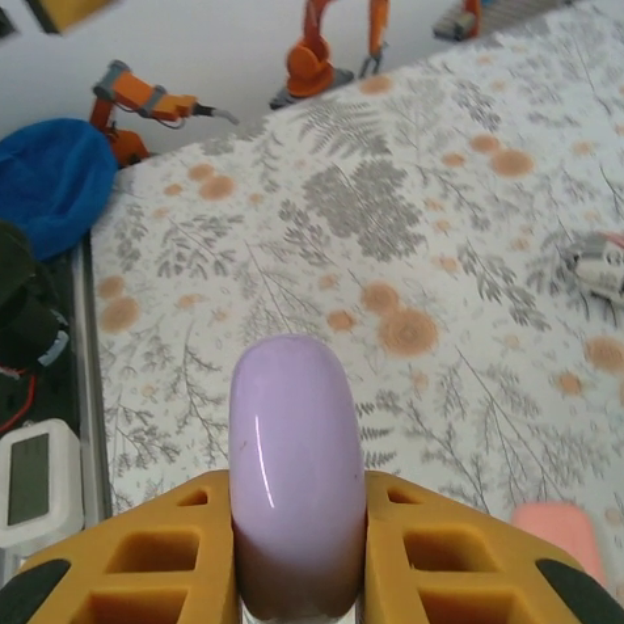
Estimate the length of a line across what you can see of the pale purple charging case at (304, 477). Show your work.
True size: about 1.9 cm
Edges: (230, 481), (363, 475)
Size in the image = sqrt((363 - 230)^2 + (481 - 475)^2) = 133 px
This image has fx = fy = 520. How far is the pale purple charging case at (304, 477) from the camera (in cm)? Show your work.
Depth = focal length * true size / size in the image = 520 * 1.9 / 133 = 7.4 cm
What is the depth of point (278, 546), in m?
0.069
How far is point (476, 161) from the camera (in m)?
0.516
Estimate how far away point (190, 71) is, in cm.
64.9
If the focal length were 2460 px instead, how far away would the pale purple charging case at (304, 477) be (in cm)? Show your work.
Depth = focal length * true size / size in the image = 2460 * 1.9 / 133 = 35.1 cm
